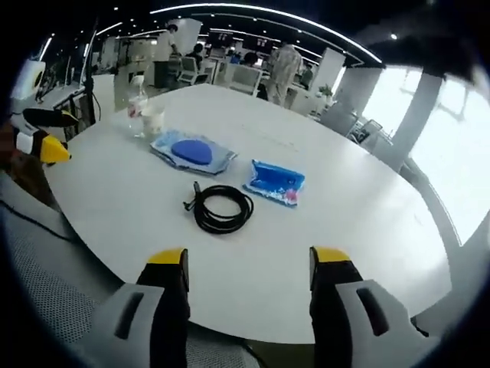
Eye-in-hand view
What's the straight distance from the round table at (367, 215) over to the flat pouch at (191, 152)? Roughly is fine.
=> That's roughly 55 cm.
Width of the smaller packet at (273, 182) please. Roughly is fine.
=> I'd say 8 cm.
